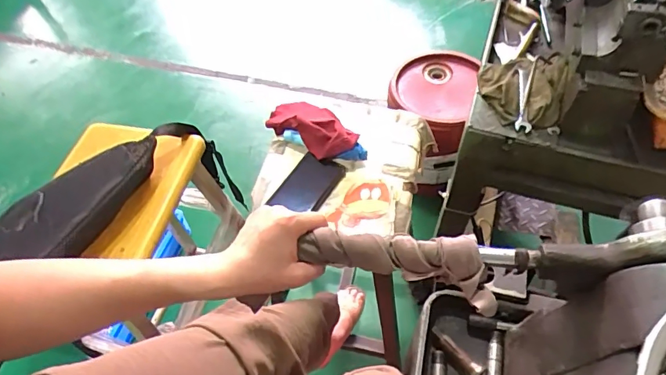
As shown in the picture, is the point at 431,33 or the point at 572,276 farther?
the point at 431,33

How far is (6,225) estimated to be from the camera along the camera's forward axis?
2.063 feet

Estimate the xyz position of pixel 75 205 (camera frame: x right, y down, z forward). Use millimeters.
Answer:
(-369, 26, 654)

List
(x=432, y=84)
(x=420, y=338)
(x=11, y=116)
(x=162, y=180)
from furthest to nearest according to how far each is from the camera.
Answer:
(x=11, y=116), (x=432, y=84), (x=162, y=180), (x=420, y=338)

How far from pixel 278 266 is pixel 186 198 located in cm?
63.9

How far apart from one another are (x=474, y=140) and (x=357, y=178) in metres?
0.205

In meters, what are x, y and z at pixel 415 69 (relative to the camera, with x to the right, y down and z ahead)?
(0.252, -0.361, 1.402)

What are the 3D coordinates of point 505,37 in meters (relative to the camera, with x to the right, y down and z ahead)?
(0.367, -0.320, 0.974)

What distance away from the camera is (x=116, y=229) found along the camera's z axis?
670 millimetres

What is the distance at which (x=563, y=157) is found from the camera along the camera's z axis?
72.2 cm

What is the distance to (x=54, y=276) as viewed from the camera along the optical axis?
0.351 meters

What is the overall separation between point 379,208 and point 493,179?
0.825 ft

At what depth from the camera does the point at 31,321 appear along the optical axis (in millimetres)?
340

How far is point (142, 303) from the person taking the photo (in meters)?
0.379

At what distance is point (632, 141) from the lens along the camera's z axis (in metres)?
0.728

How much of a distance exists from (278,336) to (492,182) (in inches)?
19.07

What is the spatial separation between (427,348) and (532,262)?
0.239 metres

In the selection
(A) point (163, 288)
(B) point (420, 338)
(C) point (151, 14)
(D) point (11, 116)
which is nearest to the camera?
(A) point (163, 288)

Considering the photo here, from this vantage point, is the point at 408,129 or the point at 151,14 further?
the point at 151,14

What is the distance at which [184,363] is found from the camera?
508 mm

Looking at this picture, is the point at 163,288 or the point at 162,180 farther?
the point at 162,180

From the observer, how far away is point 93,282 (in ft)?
1.176

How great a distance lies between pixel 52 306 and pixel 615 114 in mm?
755
